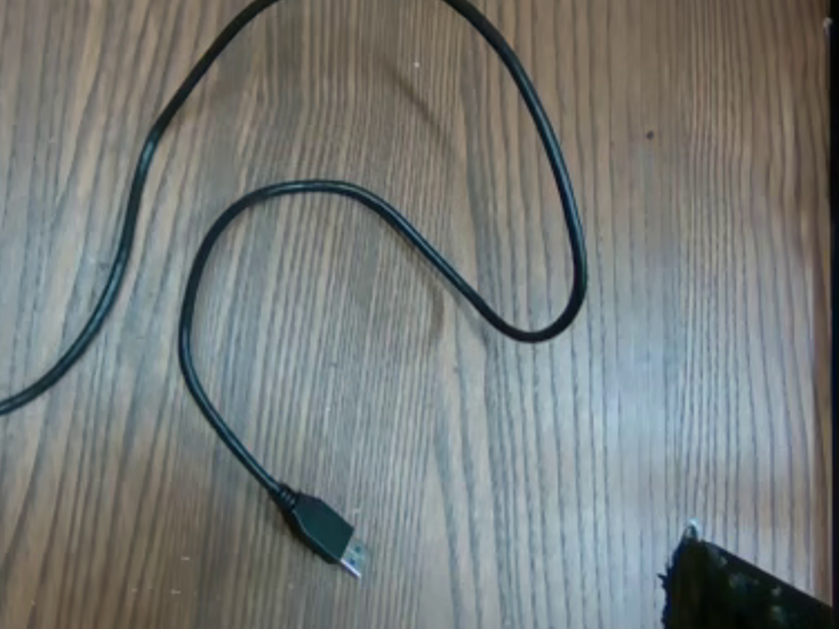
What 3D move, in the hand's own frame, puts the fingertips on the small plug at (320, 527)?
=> 0.2cm to the left, then 12.4cm down, then 14.3cm forward
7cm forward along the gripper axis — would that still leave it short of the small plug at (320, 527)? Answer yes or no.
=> yes
